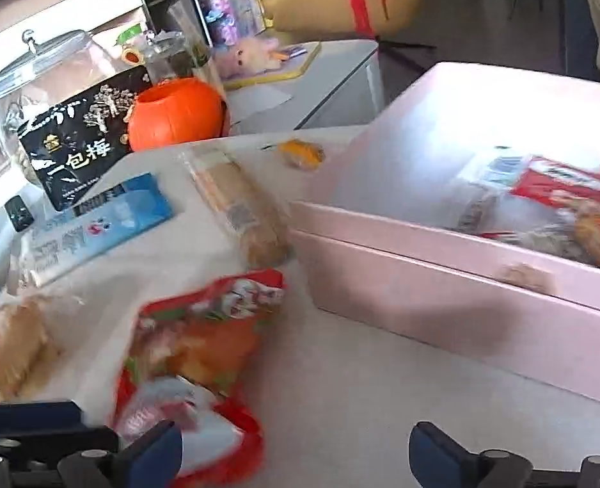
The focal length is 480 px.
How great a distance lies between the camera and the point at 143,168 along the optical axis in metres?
0.463

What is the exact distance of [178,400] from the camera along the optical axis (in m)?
0.187

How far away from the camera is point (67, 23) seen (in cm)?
186.6

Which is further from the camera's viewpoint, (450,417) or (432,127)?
(432,127)

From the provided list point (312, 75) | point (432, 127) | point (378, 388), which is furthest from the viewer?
point (312, 75)

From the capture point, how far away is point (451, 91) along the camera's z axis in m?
0.327

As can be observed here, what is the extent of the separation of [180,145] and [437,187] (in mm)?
281

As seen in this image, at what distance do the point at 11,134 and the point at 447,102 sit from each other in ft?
2.489

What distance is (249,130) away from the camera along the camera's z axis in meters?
0.778

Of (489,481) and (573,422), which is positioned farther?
(573,422)

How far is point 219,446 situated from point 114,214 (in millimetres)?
256

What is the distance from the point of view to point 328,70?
0.963 meters

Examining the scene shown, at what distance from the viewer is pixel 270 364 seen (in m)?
0.230

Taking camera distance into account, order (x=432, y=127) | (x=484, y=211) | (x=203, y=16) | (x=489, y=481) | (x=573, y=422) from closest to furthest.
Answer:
1. (x=489, y=481)
2. (x=573, y=422)
3. (x=484, y=211)
4. (x=432, y=127)
5. (x=203, y=16)

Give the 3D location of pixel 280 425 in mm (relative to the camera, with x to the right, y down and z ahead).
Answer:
(-9, 80, 201)

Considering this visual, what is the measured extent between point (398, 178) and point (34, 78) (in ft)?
2.422

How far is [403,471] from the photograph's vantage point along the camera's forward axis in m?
0.170

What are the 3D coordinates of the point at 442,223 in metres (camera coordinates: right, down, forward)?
(0.084, -0.014, 0.277)

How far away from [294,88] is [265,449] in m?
0.817

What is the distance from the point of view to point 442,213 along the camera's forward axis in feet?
0.933

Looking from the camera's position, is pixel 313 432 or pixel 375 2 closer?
pixel 313 432

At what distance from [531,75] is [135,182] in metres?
0.333

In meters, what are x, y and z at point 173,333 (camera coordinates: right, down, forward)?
(-0.063, 0.043, 0.227)
